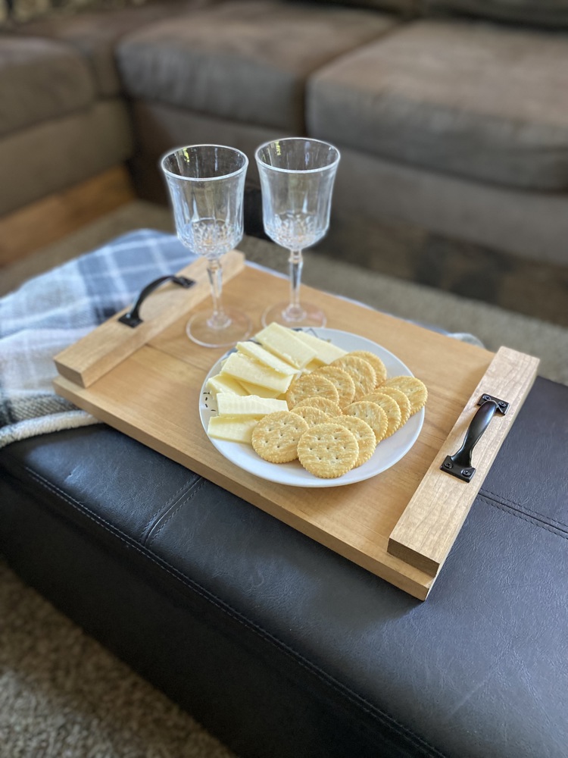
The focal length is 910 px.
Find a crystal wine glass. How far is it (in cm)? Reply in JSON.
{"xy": [210, 228], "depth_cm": 79.7}
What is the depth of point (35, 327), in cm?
88.6
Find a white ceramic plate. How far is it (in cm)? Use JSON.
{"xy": [294, 467], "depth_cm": 69.5}
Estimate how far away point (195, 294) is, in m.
0.889
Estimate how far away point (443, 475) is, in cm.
69.0
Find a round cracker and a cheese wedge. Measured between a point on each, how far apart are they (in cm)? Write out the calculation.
Round cracker: at (328, 450), depth ≈ 69.3 cm
Cheese wedge: at (254, 373), depth ≈ 75.4 cm
Offset in the image plane ≈ 8.3 cm
Depth offset = 75.4 − 69.3 = 6.1 cm
Total distance = √(offset in the image plane² + depth offset²) = √(8.3² + 6.1²) = 10.3 cm
